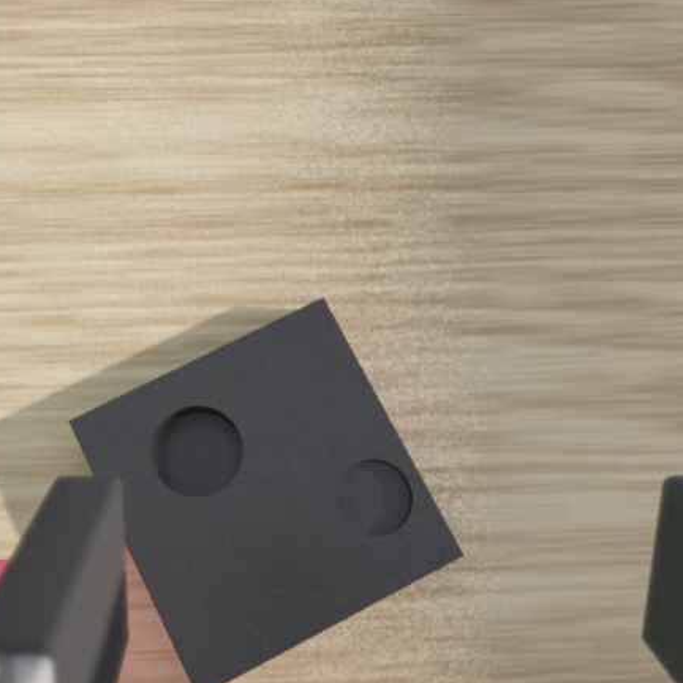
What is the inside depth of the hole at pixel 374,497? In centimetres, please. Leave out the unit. 0.5
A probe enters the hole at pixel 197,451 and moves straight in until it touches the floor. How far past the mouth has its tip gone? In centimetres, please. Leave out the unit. 1.5
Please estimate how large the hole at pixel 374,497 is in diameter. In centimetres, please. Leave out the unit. 2.8
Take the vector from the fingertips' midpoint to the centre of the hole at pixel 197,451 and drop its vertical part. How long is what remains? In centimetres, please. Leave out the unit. 5.6
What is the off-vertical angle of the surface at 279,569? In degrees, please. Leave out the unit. 90
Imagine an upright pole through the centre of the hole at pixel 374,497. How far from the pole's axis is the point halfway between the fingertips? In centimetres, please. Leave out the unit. 3.4
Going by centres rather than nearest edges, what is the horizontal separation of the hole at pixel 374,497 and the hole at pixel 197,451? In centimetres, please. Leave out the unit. 6.7
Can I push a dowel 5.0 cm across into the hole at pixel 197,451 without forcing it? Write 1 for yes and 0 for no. 0
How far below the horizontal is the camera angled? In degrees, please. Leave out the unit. 74
